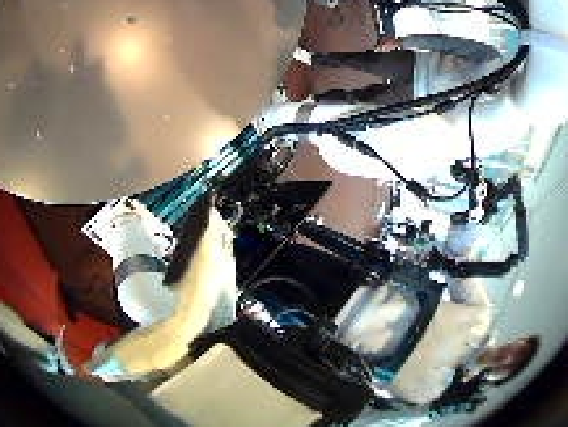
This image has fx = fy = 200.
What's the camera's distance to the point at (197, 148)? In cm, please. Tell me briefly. Somewhere near 32.7 cm.
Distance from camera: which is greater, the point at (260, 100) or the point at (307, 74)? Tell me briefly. My answer is the point at (307, 74).
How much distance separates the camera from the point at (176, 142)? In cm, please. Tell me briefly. Close to 29.5 cm.
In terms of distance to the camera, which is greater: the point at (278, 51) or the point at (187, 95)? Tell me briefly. Looks like the point at (278, 51).
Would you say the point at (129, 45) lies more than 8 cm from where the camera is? Yes
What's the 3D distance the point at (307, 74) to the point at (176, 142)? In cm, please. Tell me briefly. approx 151.5 cm
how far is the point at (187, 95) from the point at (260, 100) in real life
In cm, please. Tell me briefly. ~15.9 cm
